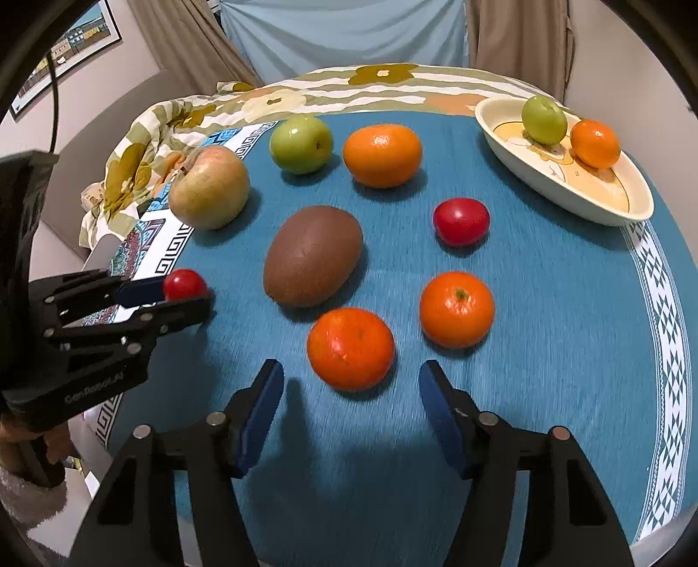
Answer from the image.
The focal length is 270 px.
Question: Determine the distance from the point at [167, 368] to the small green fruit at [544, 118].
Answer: 380 millimeters

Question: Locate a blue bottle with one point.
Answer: Not found

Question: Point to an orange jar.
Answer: Not visible

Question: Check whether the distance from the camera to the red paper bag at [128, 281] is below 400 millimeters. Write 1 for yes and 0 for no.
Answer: Not in frame

